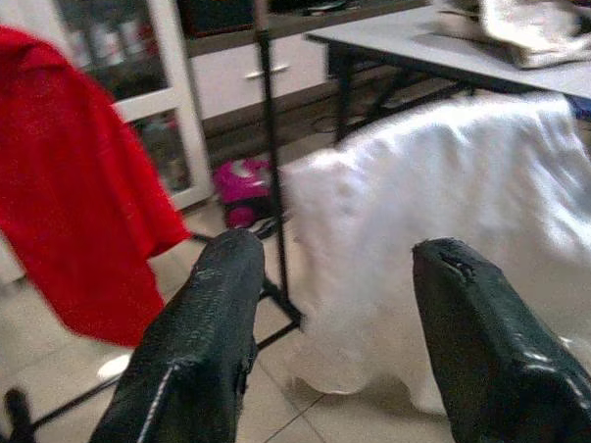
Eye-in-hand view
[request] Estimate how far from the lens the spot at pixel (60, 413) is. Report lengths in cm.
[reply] Roughly 85.8 centimetres from the viewpoint.
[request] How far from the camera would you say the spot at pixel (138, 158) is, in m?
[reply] Close to 0.514 metres.
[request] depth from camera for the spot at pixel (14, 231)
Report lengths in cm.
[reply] It's about 62.3 centimetres away.
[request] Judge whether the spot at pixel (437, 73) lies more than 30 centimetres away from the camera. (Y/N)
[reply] Y
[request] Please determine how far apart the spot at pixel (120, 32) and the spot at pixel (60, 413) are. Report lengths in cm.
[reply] Just about 93.5 centimetres.
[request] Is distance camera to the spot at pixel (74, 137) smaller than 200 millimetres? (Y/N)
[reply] N
